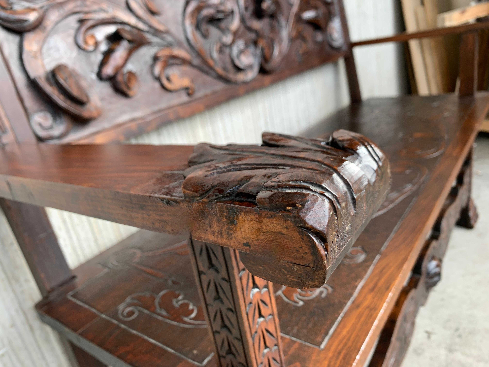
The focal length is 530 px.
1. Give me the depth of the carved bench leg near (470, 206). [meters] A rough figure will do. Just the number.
2.1
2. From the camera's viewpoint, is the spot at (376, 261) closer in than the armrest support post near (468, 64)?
yep
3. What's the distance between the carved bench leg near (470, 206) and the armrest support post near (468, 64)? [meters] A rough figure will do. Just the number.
0.6
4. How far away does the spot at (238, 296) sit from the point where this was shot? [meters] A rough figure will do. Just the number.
1.0
